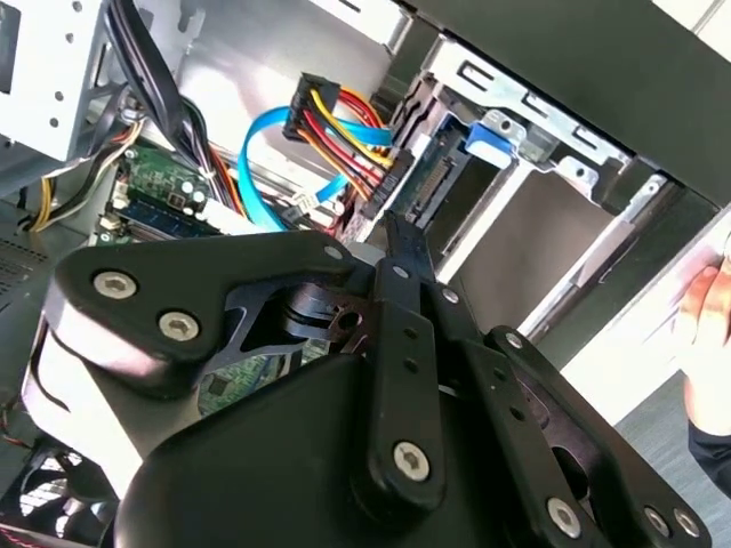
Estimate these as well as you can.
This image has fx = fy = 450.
Please tell me the depth of the multicoloured power plug at (371,184) as seen from the camera. Answer in millimetres. Answer in JSON.

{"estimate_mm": 153}

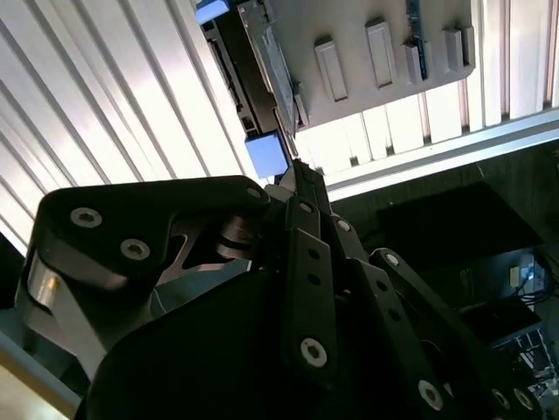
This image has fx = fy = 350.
Please tell me the depth of the disk at (262,87) as seen from the camera. Answer in millimetres. Answer in JSON.

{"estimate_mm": 192}

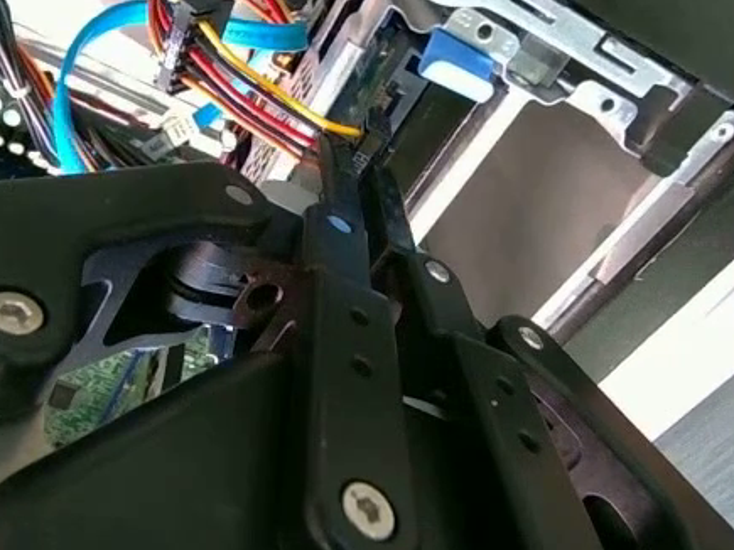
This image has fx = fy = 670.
Please tell me the depth of the surface at (410,56) as seen from the camera. Answer in millimetres. Answer in JSON.

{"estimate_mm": 153}

